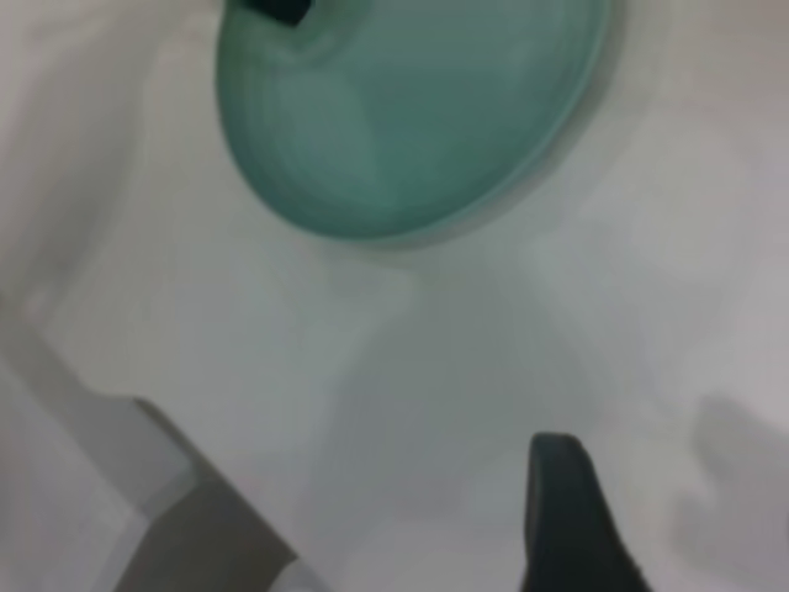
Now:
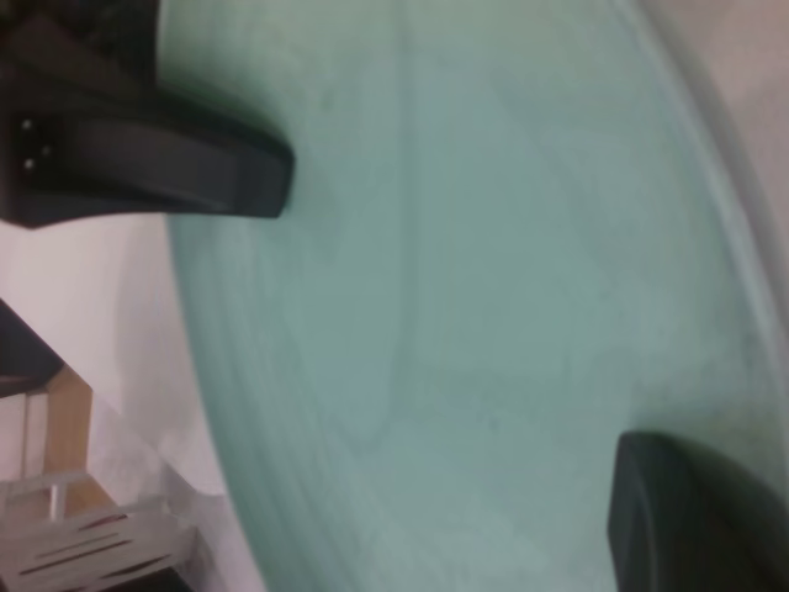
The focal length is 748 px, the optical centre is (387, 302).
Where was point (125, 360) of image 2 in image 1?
[26, 230]
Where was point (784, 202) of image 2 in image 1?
out of view
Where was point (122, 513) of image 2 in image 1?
out of view
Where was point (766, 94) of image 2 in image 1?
out of view
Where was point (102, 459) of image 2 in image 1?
out of view
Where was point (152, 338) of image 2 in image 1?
[73, 213]
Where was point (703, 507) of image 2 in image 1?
on the gripper
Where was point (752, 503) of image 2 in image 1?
on the gripper
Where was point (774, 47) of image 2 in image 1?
out of view
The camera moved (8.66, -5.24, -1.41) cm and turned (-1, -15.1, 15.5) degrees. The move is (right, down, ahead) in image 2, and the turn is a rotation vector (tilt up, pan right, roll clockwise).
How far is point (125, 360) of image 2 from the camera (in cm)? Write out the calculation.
In image 1: (26, 230)
Lens distortion: small
Without the rotation = (26, 230) rotated by (1, 15.1, -15.5) degrees = (237, 289)
Disparity in x = 237 - 125 = 112 px
Pixels from centre = 237 - 387 = -150 px
Depth = (focal length * move right - pixels from centre * move ahead) / disparity = (748 * 8.66 - (-150) * (-1.41)) / 112 = (6477.68 - 211.5) / 112 = 6266.18 / 112 = 55.9 cm
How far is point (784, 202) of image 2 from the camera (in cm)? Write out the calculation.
In image 1: out of view, so can't triangulate
Depth ≈ 23.1 cm
